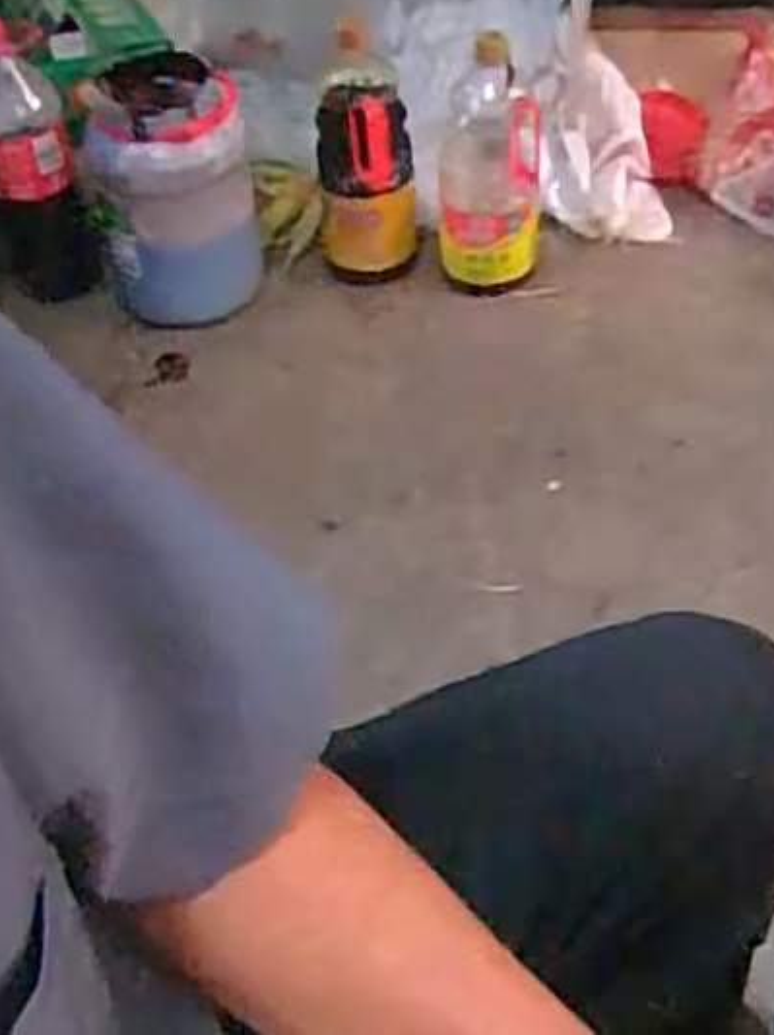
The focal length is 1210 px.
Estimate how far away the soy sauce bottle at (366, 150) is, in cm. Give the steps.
Endpoints: (354, 17), (366, 282)
Actual size ≈ 29.2 cm
Size in the image = √((366 − 354)² + (282 − 17)²) = 265 px
Distance = focal length × actual size ÷ size in the image = 1210 × 29.2 ÷ 265 = 133.3 cm
